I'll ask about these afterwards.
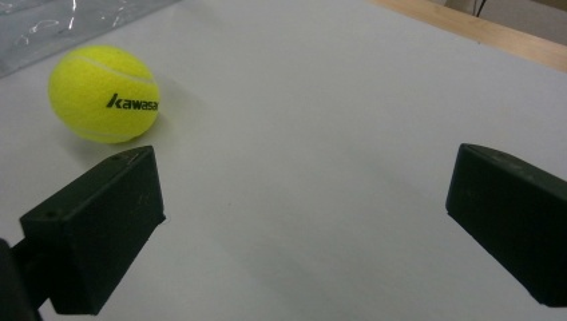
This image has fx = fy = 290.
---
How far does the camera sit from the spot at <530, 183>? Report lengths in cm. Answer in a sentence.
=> It's roughly 6.6 centimetres from the lens.
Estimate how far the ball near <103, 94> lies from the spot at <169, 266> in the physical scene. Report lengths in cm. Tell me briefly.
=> Looks like 11.3 centimetres.
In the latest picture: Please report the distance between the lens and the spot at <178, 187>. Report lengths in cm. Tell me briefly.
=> Maybe 20.2 centimetres.
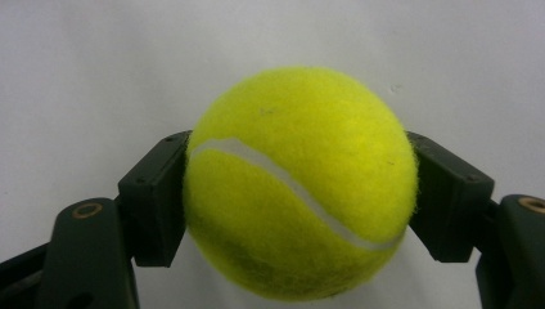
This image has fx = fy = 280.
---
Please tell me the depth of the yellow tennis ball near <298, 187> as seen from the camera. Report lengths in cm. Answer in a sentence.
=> It's about 6.4 centimetres away.
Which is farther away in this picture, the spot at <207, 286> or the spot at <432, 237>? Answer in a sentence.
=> I'd go with the spot at <207, 286>.
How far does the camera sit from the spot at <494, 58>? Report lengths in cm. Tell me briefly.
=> 11.9 centimetres from the camera.
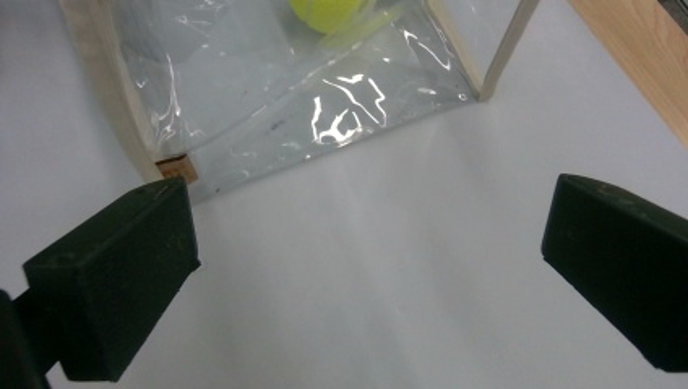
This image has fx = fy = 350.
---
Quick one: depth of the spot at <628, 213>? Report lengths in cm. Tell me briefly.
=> 6.8 centimetres.
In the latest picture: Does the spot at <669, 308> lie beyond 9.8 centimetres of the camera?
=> No
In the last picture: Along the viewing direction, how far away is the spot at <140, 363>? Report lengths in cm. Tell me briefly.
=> Roughly 21.8 centimetres.
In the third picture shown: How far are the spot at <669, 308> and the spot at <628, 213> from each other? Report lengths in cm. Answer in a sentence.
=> It's about 1.8 centimetres.
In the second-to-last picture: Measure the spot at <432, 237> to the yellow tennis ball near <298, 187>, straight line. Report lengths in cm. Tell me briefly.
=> Estimated: 4.7 centimetres.
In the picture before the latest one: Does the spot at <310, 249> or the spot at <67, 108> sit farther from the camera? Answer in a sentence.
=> The more distant is the spot at <67, 108>.
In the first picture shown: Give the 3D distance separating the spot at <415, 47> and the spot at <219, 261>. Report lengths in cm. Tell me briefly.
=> Approximately 28.3 centimetres.
